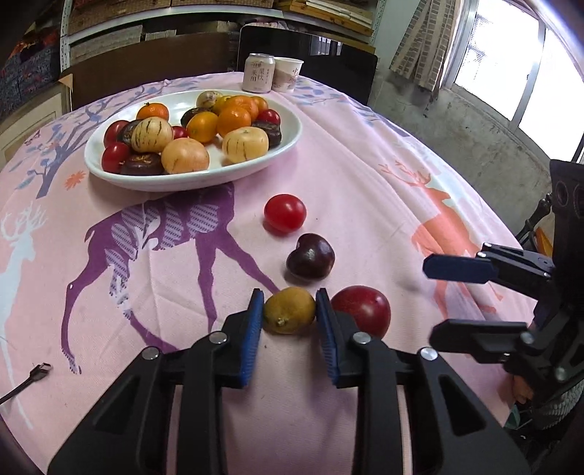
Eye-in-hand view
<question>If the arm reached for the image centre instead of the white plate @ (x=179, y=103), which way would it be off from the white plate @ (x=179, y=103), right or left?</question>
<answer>Right</answer>
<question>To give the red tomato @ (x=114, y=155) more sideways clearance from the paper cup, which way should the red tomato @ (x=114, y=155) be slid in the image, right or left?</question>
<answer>Left</answer>
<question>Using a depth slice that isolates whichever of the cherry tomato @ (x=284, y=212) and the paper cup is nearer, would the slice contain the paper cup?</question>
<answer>No</answer>
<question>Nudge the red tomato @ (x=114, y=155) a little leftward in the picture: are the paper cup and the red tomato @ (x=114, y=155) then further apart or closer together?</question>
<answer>Further apart</answer>
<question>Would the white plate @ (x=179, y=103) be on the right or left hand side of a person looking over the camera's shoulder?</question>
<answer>Left</answer>
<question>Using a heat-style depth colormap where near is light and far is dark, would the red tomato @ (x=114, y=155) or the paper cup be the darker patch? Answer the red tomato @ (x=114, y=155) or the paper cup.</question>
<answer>The paper cup</answer>
